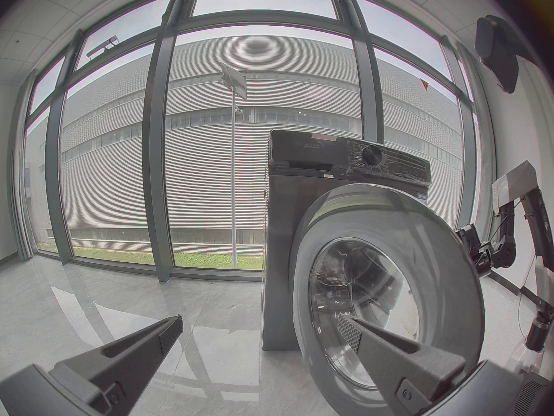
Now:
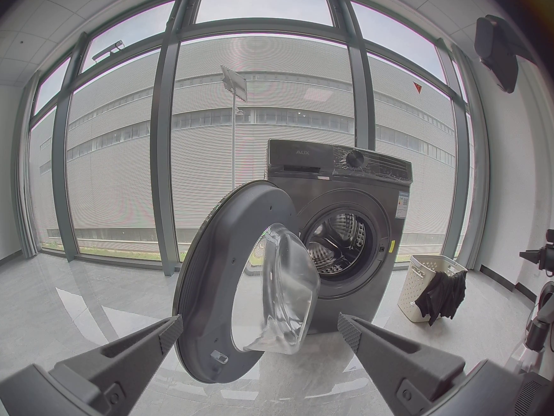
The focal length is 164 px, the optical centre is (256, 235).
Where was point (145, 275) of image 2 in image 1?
[139, 281]
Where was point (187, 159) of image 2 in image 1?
[183, 159]
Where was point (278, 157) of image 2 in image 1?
[282, 152]
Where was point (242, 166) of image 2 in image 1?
[242, 165]
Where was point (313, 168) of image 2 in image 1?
[324, 165]
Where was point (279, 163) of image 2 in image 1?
[284, 158]
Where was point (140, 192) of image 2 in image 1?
[133, 192]
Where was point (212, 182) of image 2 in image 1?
[209, 182]
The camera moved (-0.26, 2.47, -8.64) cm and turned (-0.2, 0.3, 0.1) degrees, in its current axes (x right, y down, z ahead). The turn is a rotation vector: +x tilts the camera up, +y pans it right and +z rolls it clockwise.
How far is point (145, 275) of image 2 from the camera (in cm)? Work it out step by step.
Match in image 1: (139, 281)
Lens distortion: too large to triangulate
Depth by eye ≈ 120.9 cm
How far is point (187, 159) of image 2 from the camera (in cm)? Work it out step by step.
Match in image 1: (183, 159)
Lens distortion: too large to triangulate
Depth by eye ≈ 112.0 cm
